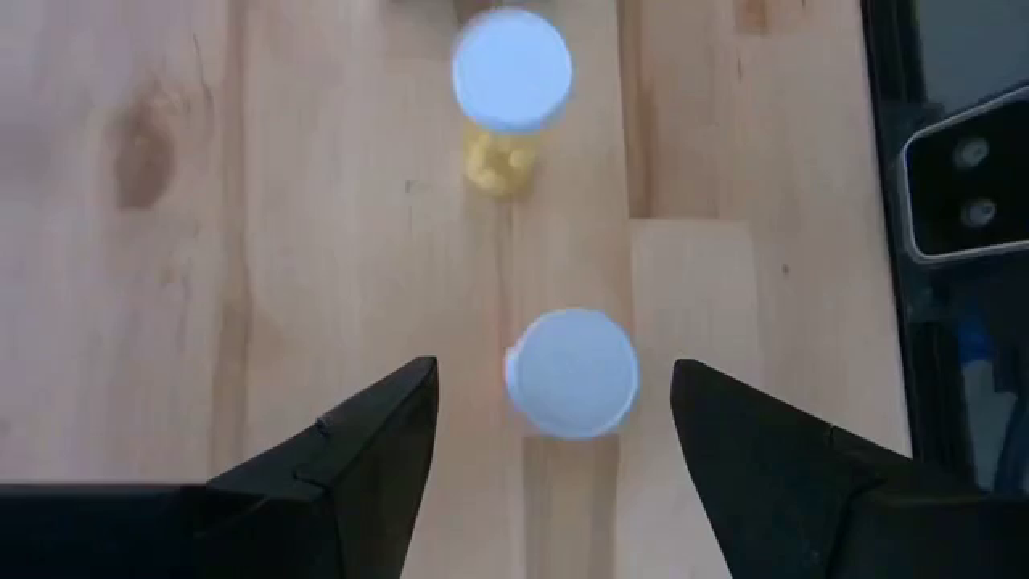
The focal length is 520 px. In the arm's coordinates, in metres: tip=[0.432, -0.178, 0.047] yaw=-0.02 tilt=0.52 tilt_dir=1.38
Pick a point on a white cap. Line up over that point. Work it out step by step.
White cap: at (571, 373)
Spot straight below the gripper: (565, 384)
Error right in the image ~ 0.000 m
Error up in the image ~ 0.002 m
Image right, in the arm's axes = (cos(yaw), sin(yaw)) = (cos(-0.02), sin(-0.02)) = (1.000, -0.020)
Image up, in the arm's axes = (-sin(yaw), cos(yaw)) = (0.020, 1.000)
Move = error right * image right + error up * image up = 0.000 * (1.000, -0.020) + 0.002 * (0.020, 1.000) = (0.000, 0.002) m
Target = tip + move = (0.432, -0.178) + (0.000, 0.002) = (0.432, -0.176) m
Length of the move = sqrt(0.000**2 + 0.002**2) = 0.002 m
Lined up before moving (within 0.02 m)? 0.002 < 0.02, so yes
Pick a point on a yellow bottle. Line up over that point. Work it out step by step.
Yellow bottle: at (512, 73)
Spot straight below the gripper: (565, 384)
Error right in the image ~ -0.011 m
Error up in the image ~ 0.067 m
Image right, in the arm's axes = (cos(yaw), sin(yaw)) = (cos(-0.02), sin(-0.02)) = (1.000, -0.020)
Image up, in the arm's axes = (-sin(yaw), cos(yaw)) = (0.020, 1.000)
Move = error right * image right + error up * image up = -0.011 * (1.000, -0.020) + 0.067 * (0.020, 1.000) = (-0.010, 0.067) m
Target = tip + move = (0.432, -0.178) + (-0.010, 0.067) = (0.422, -0.111) m
Length of the move = sqrt((-0.010)**2 + 0.067**2) = 0.068 m
Lined up before moving (within 0.02 m)? 0.068 >= 0.02, so no
